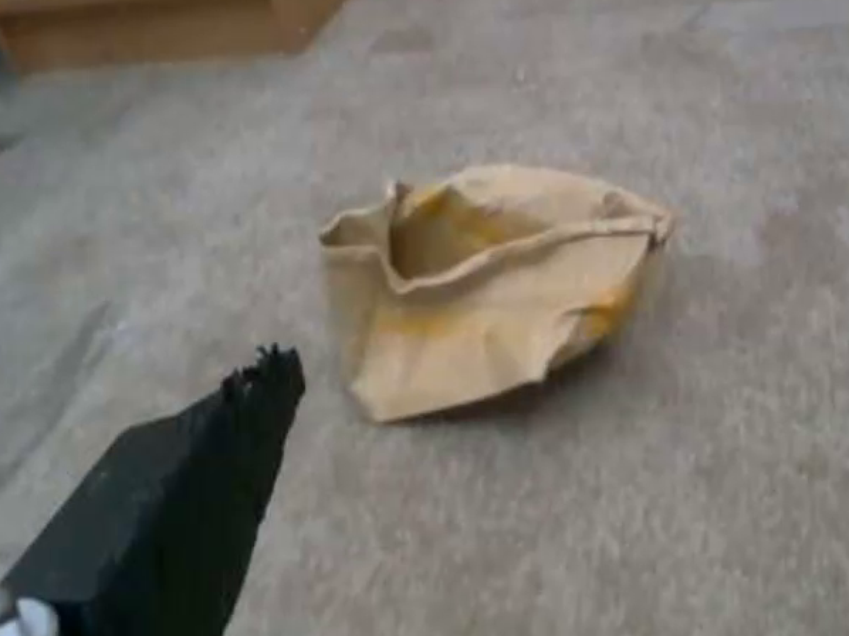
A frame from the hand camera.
longest extent of the tan paper bag at pixel 481,278 ... 176 mm.
the tan paper bag at pixel 481,278 distance from viewpoint ... 364 mm.
